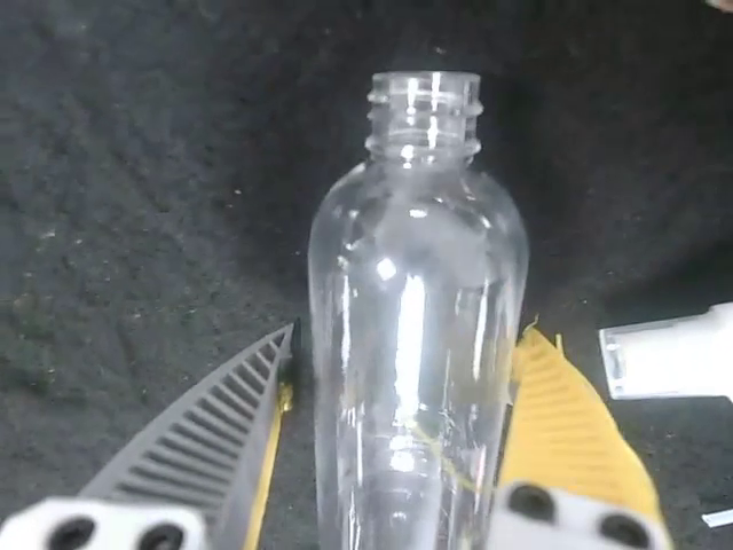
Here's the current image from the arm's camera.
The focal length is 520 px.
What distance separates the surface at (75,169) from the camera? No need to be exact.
0.12 m
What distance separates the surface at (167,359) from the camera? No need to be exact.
0.14 m
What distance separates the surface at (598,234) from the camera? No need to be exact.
0.12 m
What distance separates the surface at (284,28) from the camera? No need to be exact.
0.11 m
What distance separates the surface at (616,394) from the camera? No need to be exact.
0.13 m
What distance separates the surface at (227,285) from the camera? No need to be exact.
0.13 m
